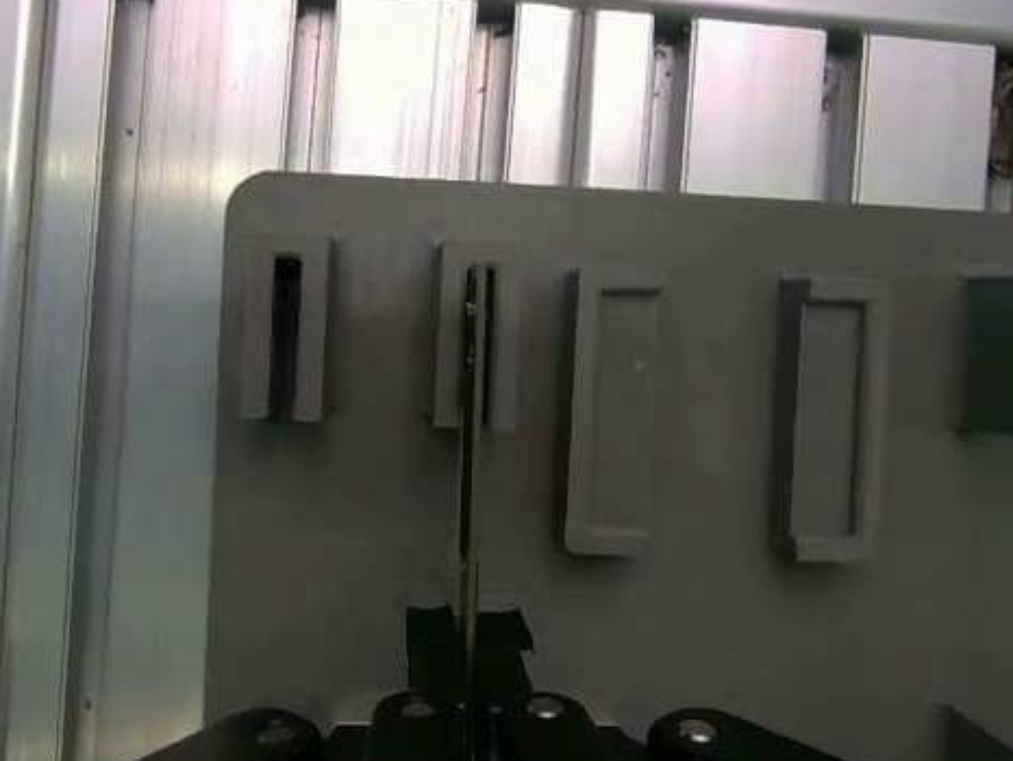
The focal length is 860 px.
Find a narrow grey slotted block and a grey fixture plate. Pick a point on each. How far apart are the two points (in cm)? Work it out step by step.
Narrow grey slotted block: at (616, 296), depth: about 17.4 cm
Grey fixture plate: at (968, 596), depth: about 18.5 cm
Offset across the image: about 10.3 cm
Depth offset = 18.5 - 17.4 = 1.1 cm
Distance = sqrt(offset across the image^2 + depth offset^2) = sqrt(10.3^2 + 1.1^2) = 10.4 cm
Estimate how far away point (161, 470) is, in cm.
18.8
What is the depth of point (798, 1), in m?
0.19
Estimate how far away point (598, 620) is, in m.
0.18
